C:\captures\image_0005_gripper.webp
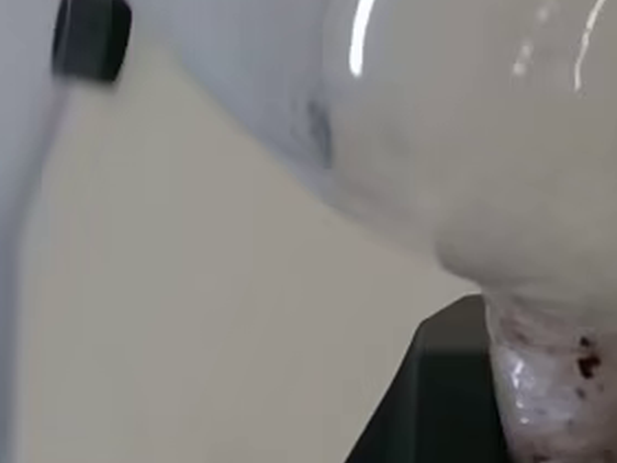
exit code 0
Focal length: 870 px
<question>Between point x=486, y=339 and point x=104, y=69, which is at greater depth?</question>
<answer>point x=104, y=69</answer>
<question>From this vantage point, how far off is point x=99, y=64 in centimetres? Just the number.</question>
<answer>57.6</answer>
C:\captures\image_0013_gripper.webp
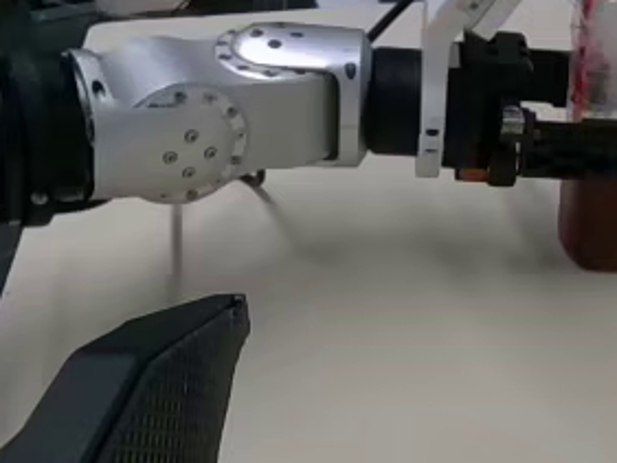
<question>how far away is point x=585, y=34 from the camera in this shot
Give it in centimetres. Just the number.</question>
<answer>34.5</answer>
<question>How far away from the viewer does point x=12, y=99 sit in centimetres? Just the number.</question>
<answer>34.3</answer>
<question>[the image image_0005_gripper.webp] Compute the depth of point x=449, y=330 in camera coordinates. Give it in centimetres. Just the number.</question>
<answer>7.3</answer>
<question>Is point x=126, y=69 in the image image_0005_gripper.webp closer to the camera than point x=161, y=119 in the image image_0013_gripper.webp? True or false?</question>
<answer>false</answer>
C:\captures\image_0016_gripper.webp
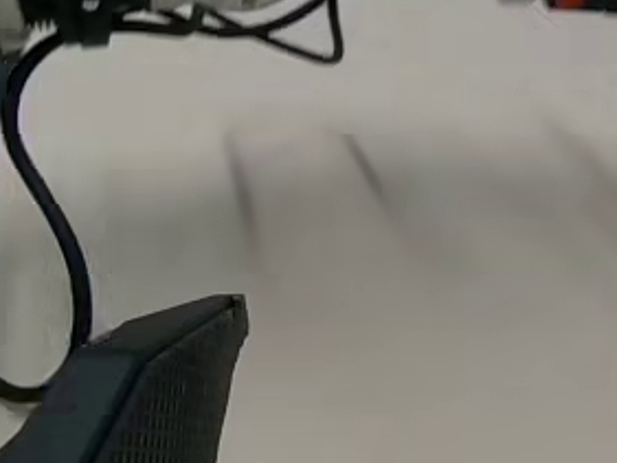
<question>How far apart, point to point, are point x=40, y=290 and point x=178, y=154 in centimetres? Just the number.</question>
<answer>11.3</answer>
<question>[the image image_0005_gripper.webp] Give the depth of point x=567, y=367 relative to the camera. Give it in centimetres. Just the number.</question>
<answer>6.0</answer>
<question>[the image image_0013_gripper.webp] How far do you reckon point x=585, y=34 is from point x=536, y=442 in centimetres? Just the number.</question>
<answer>16.8</answer>
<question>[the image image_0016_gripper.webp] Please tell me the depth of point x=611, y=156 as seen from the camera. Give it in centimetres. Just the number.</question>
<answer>44.2</answer>
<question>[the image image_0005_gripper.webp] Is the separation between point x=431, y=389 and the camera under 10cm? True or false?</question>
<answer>true</answer>
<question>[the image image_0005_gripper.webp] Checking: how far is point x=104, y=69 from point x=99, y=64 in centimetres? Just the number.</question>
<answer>0.4</answer>
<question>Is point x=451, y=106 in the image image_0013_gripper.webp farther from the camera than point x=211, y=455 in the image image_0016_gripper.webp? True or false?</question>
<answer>true</answer>
